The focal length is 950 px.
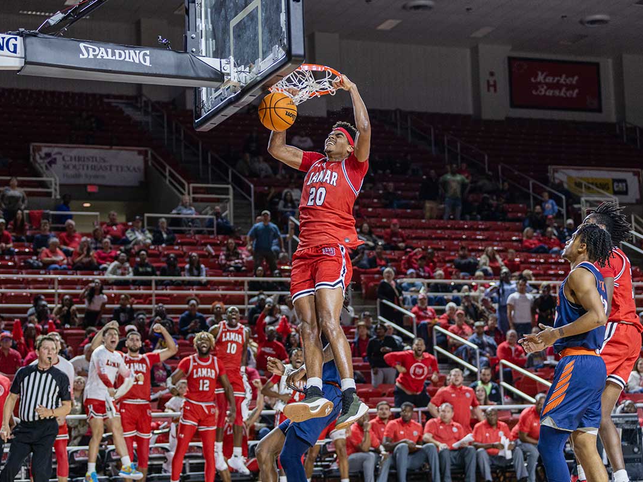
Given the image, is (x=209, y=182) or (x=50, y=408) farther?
(x=209, y=182)

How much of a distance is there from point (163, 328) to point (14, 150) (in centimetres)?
1296

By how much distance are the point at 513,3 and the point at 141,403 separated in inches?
720

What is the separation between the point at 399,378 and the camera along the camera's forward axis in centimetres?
1384

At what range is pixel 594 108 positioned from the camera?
106 ft

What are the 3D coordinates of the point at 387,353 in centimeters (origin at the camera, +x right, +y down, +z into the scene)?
(101, 171, 1450)

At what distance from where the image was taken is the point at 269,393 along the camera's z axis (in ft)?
40.8

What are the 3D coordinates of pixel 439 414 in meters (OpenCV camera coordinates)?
(1.64, 2.42, 13.22)

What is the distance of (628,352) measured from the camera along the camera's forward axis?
7.26m

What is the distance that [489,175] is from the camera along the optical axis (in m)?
26.6

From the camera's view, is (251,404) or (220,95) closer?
(220,95)

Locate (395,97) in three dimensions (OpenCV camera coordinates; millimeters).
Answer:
(2384, -4622, 30563)

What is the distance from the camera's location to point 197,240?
19577 mm

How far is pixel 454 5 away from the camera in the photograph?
26.2 meters

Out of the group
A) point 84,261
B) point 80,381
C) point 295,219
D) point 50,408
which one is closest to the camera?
point 50,408

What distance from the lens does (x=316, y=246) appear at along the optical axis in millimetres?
6492

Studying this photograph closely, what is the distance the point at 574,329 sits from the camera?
21.0 feet

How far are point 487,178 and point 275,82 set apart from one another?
2006 cm

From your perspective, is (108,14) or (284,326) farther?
(108,14)

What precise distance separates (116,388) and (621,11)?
20.4 meters

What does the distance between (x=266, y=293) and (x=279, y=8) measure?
1037cm

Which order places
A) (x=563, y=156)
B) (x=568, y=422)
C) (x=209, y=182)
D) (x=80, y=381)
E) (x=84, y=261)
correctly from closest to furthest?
(x=568, y=422) < (x=80, y=381) < (x=84, y=261) < (x=209, y=182) < (x=563, y=156)

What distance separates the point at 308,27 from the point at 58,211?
36.8ft
